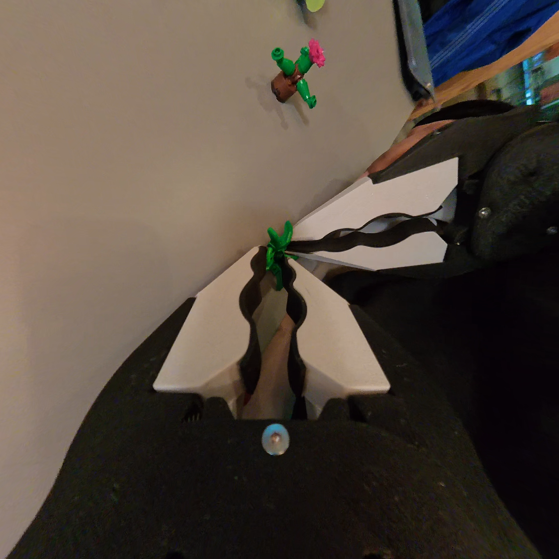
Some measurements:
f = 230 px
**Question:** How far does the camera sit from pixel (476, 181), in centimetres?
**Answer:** The distance between the lens and pixel (476, 181) is 12.2 cm.

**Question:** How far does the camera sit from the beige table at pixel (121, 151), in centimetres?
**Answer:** The distance between the lens and the beige table at pixel (121, 151) is 10.5 cm.

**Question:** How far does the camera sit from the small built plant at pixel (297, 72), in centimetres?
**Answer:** The distance between the lens and the small built plant at pixel (297, 72) is 15.7 cm.

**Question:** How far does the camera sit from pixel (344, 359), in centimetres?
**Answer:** The distance between the lens and pixel (344, 359) is 7.2 cm.

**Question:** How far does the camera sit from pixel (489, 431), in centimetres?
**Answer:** The distance between the lens and pixel (489, 431) is 16.1 cm.

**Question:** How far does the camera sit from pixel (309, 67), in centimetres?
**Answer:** The distance between the lens and pixel (309, 67) is 15.4 cm.

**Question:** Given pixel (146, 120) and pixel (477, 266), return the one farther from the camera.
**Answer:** Out of pixel (146, 120) and pixel (477, 266), the one further from the camera is pixel (477, 266).

